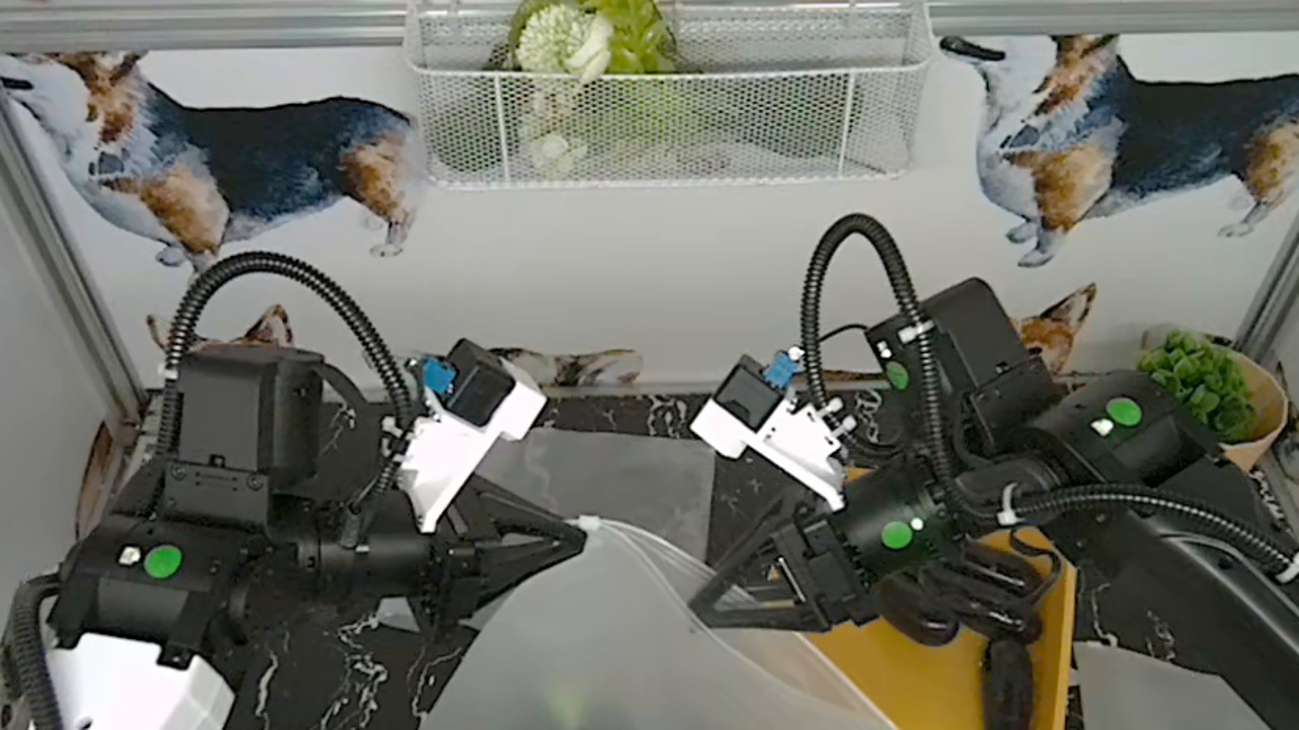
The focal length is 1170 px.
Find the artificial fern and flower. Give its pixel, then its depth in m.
(611, 14), 0.833 m
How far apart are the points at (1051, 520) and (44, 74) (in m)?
0.908
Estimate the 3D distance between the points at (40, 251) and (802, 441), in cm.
81.1
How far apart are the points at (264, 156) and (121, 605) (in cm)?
68.4
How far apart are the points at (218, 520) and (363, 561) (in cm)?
7.4
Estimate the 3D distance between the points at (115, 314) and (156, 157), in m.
0.217
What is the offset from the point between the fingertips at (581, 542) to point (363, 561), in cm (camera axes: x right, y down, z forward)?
-10.4, 0.6, -8.6
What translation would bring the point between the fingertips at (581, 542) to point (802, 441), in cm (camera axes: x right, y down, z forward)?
12.1, -5.6, -3.4
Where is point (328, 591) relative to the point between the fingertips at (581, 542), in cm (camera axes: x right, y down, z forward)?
-12.1, 2.1, -8.4
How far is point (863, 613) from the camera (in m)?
0.605
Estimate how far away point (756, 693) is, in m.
0.655
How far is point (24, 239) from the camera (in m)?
1.071
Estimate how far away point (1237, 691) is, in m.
0.508
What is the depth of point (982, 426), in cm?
57.0
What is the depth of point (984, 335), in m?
0.582
